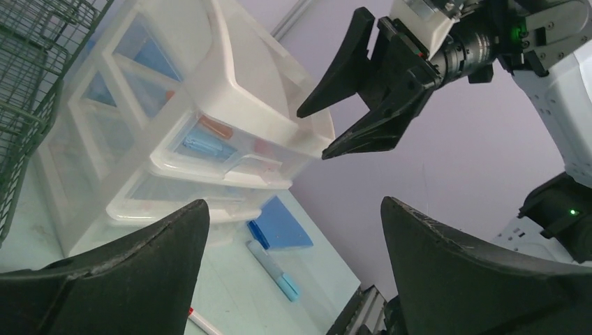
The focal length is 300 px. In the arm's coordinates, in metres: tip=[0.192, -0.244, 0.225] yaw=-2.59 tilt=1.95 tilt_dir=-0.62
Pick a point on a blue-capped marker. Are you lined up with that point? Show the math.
Blue-capped marker: pixel (284, 282)
Going straight down, the gripper lands: below the image
Gap right in the image: about 0.171 m
Gap up in the image: about 0.260 m
Image right, in the arm's axes = (cos(yaw), sin(yaw)) = (cos(-2.59), sin(-2.59)) = (-0.852, -0.524)
Image up, in the arm's axes = (-sin(yaw), cos(yaw)) = (0.524, -0.852)
Move = gap right * image right + gap up * image up = 0.171 * (-0.852, -0.524) + 0.260 * (0.524, -0.852) = (-0.009, -0.311) m
Target = tip + move = (0.192, -0.244) + (-0.009, -0.311) = (0.183, -0.555) m
Length of the move = sqrt((-0.009)^2 + (-0.311)^2) = 0.311 m
Lined up (within 0.02 m)? 0.311 >= 0.02, so no
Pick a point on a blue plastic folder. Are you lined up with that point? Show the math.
Blue plastic folder: pixel (276, 229)
Going straight down, the gripper lands: below the image
Gap right in the image: about 0.135 m
Gap up in the image: about 0.368 m
Image right, in the arm's axes = (cos(yaw), sin(yaw)) = (cos(-2.59), sin(-2.59)) = (-0.852, -0.524)
Image up, in the arm's axes = (-sin(yaw), cos(yaw)) = (0.524, -0.852)
Move = gap right * image right + gap up * image up = 0.135 * (-0.852, -0.524) + 0.368 * (0.524, -0.852) = (0.078, -0.384) m
Target = tip + move = (0.192, -0.244) + (0.078, -0.384) = (0.270, -0.628) m
Length of the move = sqrt(0.078^2 + (-0.384)^2) = 0.392 m
Lined up (within 0.02 m)? 0.392 >= 0.02, so no
